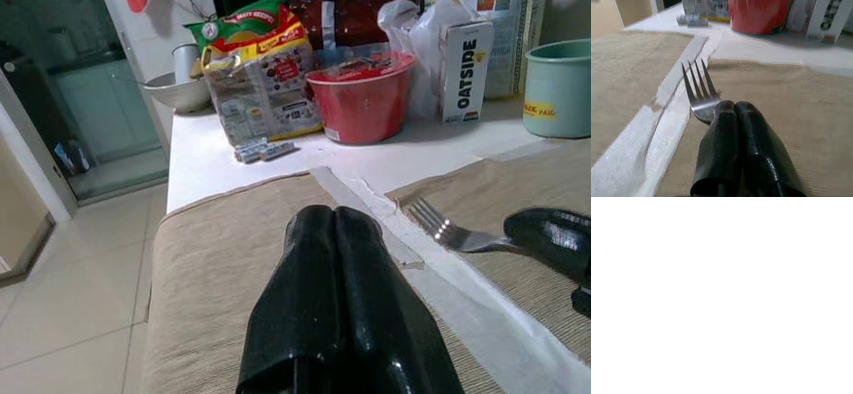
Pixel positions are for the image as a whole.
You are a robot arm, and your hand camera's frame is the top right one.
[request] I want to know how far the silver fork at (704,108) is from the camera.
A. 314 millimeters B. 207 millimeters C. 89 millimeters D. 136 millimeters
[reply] D
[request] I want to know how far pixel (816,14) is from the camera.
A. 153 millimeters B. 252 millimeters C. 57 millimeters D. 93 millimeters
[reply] B
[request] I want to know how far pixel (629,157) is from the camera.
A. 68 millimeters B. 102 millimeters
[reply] B
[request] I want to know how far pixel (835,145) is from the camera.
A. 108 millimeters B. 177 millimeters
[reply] A
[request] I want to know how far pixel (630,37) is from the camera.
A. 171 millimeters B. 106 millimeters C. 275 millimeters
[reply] C
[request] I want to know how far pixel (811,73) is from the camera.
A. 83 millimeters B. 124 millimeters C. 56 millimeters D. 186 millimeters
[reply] D
